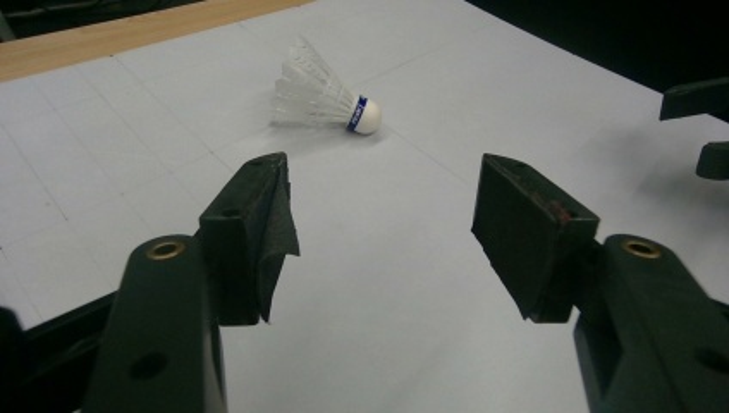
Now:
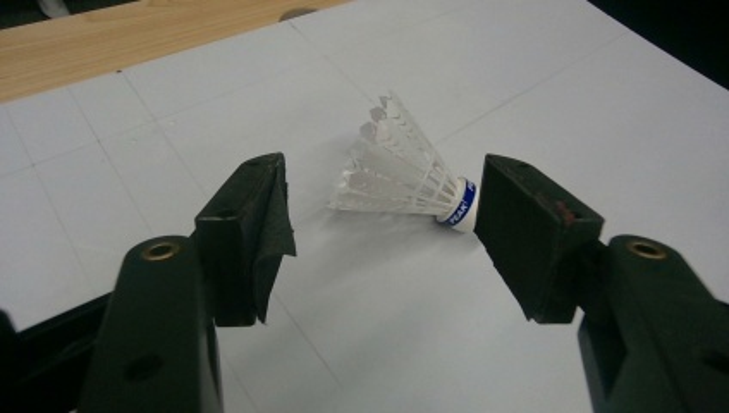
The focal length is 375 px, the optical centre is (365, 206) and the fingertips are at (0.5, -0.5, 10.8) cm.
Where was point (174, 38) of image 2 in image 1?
[151, 40]
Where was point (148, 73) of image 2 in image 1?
[134, 55]
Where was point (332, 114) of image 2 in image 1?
[271, 75]
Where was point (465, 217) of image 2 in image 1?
[362, 117]
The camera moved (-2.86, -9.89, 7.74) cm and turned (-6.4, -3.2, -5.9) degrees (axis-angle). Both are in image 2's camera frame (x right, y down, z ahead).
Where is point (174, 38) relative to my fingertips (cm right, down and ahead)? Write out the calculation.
Match in image 1: (151, 40)
Lens distortion: small
With the camera's turn undone = (151, 40) rotated by (6.4, 3.2, 5.9) degrees = (187, -28)
Parallax in y = -28 - 38 = -66 px
Pixels from centre = -28 - 206 = -234 px
Depth = (focal length · move down - pixels from centre · move ahead) / parallax = (375 · (-9.89) - (-234) · 7.74) / (-66) = (-3708.75 - (-1811.16)) / (-66) = -1897.59 / (-66) = 28.8 cm
Right of the camera ≈ -14.8 cm
Down from the camera ≈ -13.1 cm
From the fingertips = (right, down, depth) - fingertips = (-14.8, -13.1, 28.8) - (0.5, -0.5, 10.8) = (-15.3, -12.6, 18.0) cm
Is that point where the fingertips would close? no
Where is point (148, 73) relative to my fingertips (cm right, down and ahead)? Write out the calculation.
Match in image 1: (134, 55)
Lens distortion: small
With the camera's turn undone = (134, 55) rotated by (6.4, 3.2, 5.9) degrees = (169, -13)
Parallax in y = -13 - 73 = -86 px
Pixels from centre = -13 - 206 = -219 px
Depth = (focal length · move down - pixels from centre · move ahead) / parallax = (375 · (-9.89) - (-219) · 7.74) / (-86) = (-3708.75 - (-1695.06)) / (-86) = -2013.69 / (-86) = 23.4 cm
Right of the camera ≈ -13.7 cm
Down from the camera ≈ -8.4 cm
From the fingertips = (right, down, depth) - fingertips = (-13.7, -8.4, 23.4) - (0.5, -0.5, 10.8) = (-14.2, -7.9, 12.6) cm
Is that point where the fingertips would close? no
